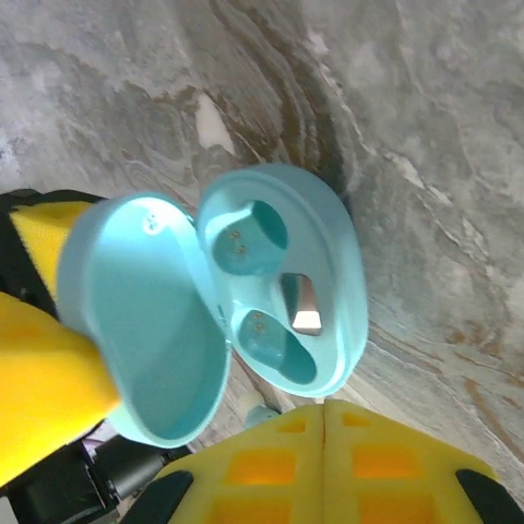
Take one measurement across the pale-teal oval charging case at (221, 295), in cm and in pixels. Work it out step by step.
Actual span ≈ 5.6 cm
Opposite edges: (93, 340), (358, 249)
Apparent span = √((358 - 93)² + (340 - 249)²) = 280 px
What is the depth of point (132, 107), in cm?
17.9
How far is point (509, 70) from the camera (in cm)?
6.3
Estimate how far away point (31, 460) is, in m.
0.077
